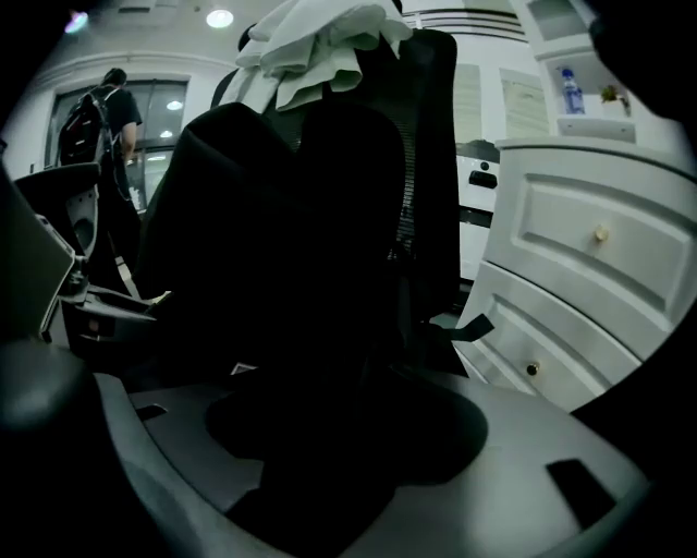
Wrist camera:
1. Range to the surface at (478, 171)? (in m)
0.697 m
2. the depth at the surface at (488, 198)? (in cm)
71.9 cm
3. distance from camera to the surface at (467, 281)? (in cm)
95.8 cm
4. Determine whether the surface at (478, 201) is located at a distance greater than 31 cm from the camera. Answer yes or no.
yes
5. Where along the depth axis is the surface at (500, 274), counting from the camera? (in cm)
23.6 cm
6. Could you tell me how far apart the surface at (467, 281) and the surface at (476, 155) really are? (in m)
0.795 m
